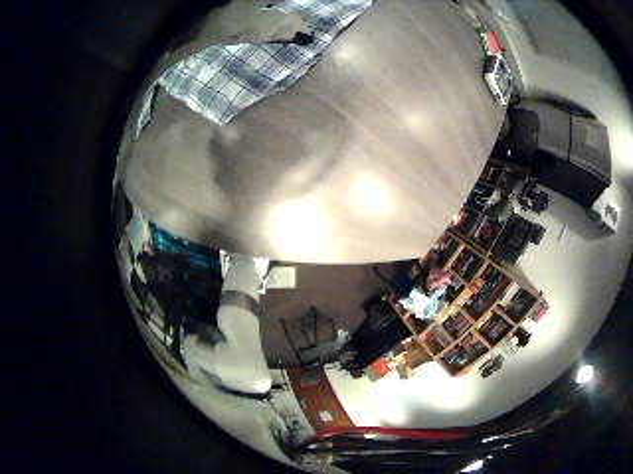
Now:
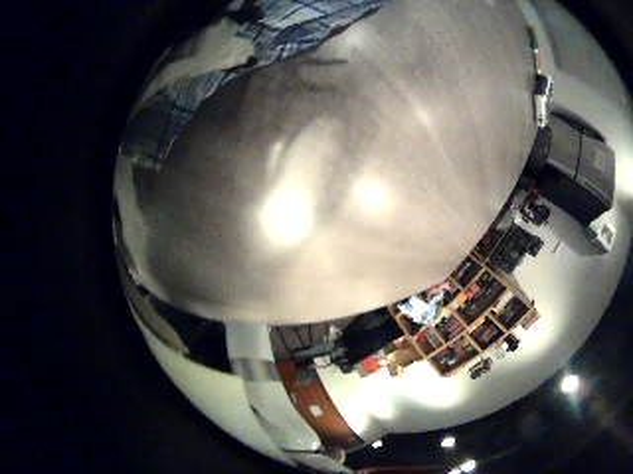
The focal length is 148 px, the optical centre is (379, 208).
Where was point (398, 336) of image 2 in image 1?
[406, 337]
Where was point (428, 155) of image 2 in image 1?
[348, 127]
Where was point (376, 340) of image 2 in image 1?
[384, 341]
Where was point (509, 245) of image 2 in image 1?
[511, 236]
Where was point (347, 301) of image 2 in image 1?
[314, 240]
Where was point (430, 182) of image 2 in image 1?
[355, 145]
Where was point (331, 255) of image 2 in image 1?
[296, 189]
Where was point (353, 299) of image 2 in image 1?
[319, 239]
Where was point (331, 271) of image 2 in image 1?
[297, 202]
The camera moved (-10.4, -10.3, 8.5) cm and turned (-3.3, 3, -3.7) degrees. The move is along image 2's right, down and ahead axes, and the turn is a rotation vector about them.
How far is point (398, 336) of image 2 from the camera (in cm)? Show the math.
Same point in image 1: (406, 337)
Lens distortion: too large to triangulate
Depth by eye ≈ 178.1 cm
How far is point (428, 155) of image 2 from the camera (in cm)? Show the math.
Same point in image 1: (348, 127)
Lens distortion: too large to triangulate
Depth by eye ≈ 13.7 cm
